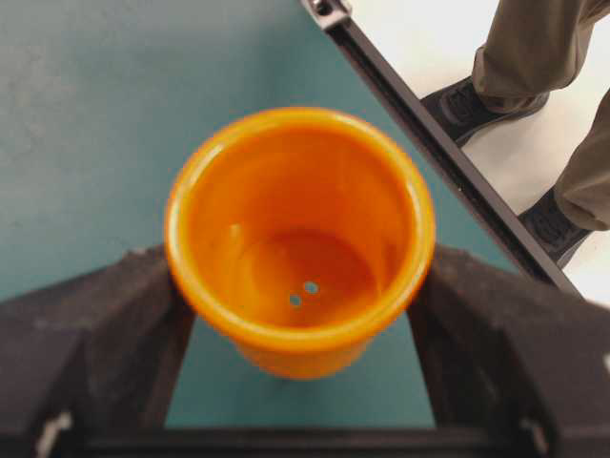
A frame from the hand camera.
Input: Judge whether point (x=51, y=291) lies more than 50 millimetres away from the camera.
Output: Yes
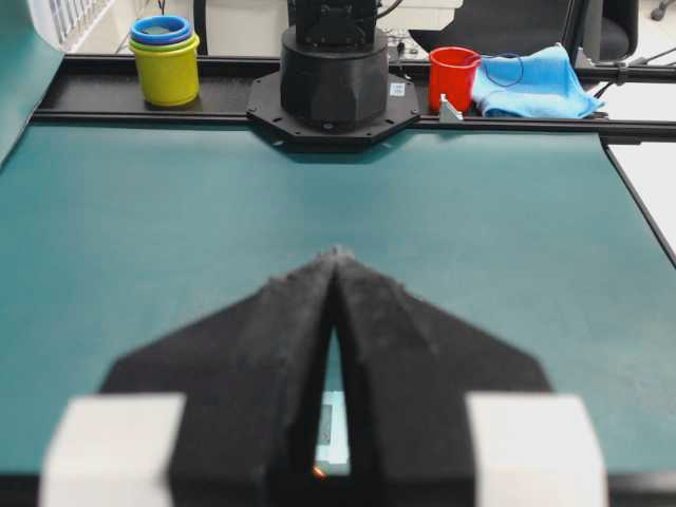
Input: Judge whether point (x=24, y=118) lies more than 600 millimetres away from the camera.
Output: Yes
